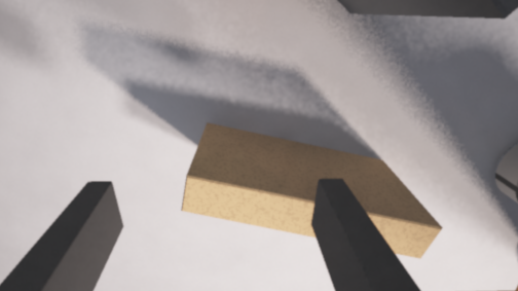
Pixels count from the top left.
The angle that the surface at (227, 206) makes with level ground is 0°.
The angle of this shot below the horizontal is 64°.
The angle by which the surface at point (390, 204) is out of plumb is 0°.
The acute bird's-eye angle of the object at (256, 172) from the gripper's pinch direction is 12°.
